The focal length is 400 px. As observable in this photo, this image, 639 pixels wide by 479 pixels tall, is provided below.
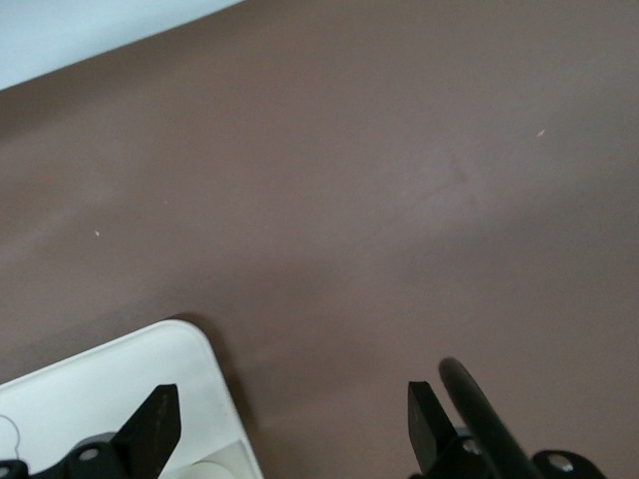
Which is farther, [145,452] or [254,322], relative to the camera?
[254,322]

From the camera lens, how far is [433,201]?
33.3 centimetres

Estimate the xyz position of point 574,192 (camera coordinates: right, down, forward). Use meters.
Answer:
(0.212, -0.039, 0.329)

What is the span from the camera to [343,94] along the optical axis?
0.34 m

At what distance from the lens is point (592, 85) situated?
1.082 ft

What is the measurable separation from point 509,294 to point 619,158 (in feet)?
0.48

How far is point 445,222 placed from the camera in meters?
0.33

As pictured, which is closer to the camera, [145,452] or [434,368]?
[145,452]

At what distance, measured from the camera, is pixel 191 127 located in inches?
13.33

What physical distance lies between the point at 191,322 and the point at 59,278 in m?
0.12

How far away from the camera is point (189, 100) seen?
339 millimetres

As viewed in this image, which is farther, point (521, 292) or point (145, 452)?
point (521, 292)

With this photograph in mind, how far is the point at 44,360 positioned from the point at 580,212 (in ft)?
1.54

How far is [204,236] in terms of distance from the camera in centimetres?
33.7

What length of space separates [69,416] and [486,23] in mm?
484

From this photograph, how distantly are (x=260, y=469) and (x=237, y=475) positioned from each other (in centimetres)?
2.0

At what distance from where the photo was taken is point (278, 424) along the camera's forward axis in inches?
13.16

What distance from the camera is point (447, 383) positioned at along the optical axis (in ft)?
0.41

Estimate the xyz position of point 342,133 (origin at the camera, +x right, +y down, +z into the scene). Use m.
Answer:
(0.019, -0.088, 0.335)

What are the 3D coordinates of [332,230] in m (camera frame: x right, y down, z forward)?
(0.011, -0.007, 0.335)

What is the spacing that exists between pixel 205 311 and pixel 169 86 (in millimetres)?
194
